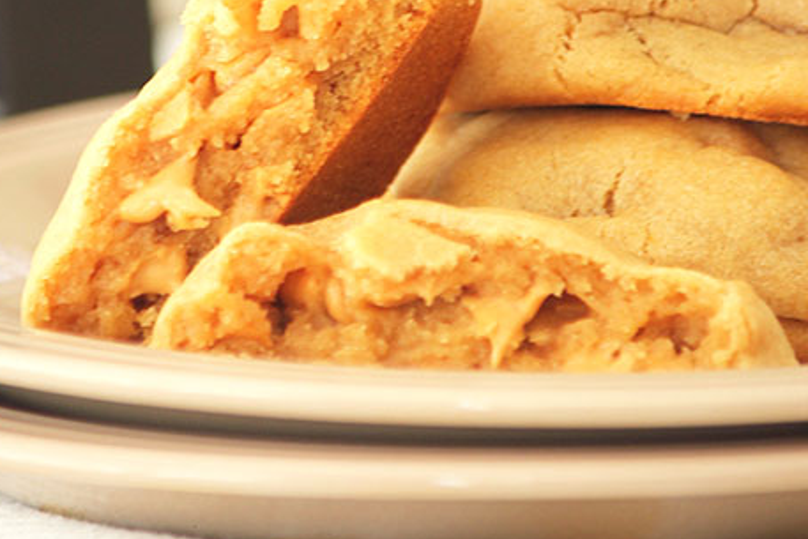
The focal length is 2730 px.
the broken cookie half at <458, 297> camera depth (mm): 372
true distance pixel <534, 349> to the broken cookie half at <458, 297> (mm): 12
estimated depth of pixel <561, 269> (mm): 369
